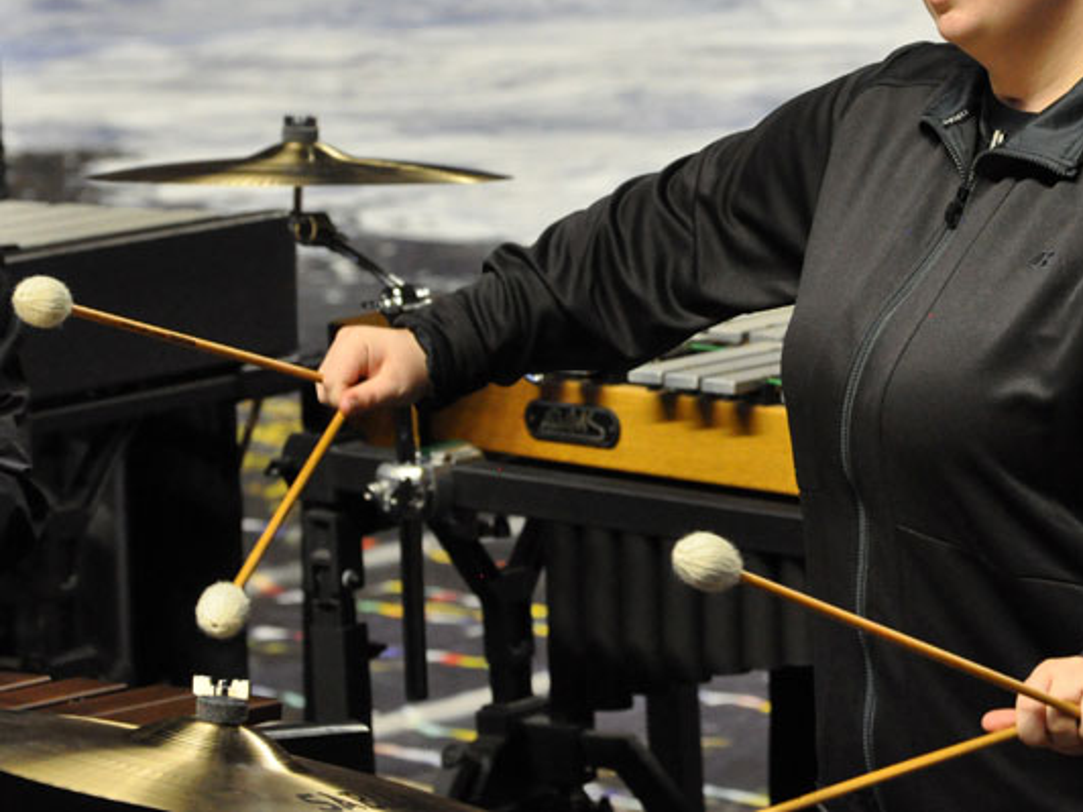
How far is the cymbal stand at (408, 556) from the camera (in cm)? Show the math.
Endpoints: (399, 414), (423, 701)
True span ≈ 38.4 cm
Span in pixels = √((423 - 399)² + (701 - 414)²) = 288 px
Focal length ≈ 5590 px
Distance = focal length × true span / span in pixels = 5590 × 38.4 / 288 = 745.3 cm
